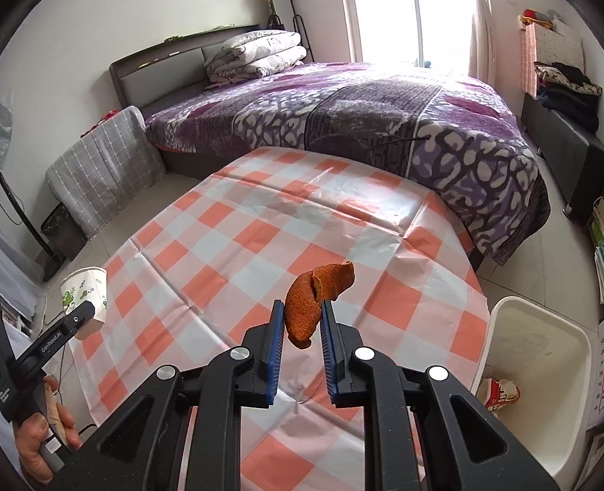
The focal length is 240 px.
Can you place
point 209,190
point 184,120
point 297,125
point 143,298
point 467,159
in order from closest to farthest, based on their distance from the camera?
point 143,298, point 467,159, point 209,190, point 297,125, point 184,120

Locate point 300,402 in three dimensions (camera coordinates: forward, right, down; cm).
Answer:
(19.8, -0.1, 15.2)

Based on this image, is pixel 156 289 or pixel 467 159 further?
pixel 467 159

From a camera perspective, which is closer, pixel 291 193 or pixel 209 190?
pixel 291 193

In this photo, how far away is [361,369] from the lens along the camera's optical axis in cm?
6.8

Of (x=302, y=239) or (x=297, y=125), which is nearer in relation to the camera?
(x=302, y=239)

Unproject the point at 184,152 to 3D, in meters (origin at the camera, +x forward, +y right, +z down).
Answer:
(0.965, -0.543, -0.431)

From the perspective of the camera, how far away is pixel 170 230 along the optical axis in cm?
41.6

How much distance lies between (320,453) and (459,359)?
16.7cm

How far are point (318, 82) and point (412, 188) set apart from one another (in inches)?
28.21

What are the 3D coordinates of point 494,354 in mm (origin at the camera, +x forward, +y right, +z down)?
(206, 240, 135)

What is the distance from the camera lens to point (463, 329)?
21.3 cm

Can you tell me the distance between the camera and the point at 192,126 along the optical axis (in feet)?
2.68

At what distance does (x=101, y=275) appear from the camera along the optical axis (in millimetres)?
228

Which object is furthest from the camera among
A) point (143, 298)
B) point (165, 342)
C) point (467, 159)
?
point (467, 159)

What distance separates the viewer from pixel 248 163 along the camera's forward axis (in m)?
0.53

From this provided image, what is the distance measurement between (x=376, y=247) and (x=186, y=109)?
1.21 m

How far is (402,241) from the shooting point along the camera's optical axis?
303mm

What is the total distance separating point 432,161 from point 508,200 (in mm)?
169

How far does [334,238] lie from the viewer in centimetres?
33.3

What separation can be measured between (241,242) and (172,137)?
3.045 ft

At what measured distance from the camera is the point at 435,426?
43mm

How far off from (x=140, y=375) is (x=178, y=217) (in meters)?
0.31
